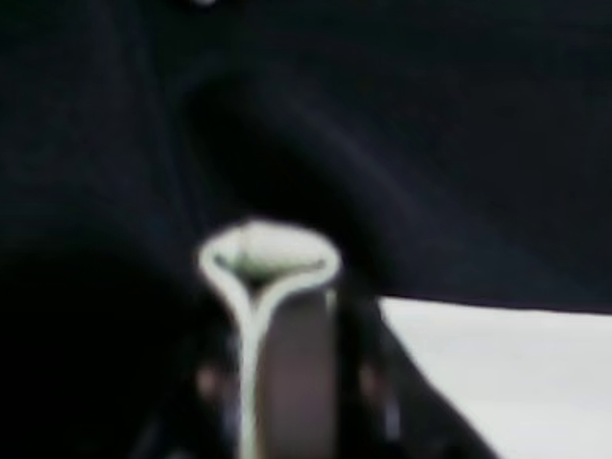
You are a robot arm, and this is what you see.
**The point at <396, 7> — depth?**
approximately 0.247 meters

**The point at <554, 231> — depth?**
approximately 0.231 meters

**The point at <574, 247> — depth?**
approximately 0.229 meters

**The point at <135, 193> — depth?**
approximately 0.214 meters

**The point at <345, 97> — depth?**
approximately 0.238 meters

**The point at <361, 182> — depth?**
approximately 0.229 meters

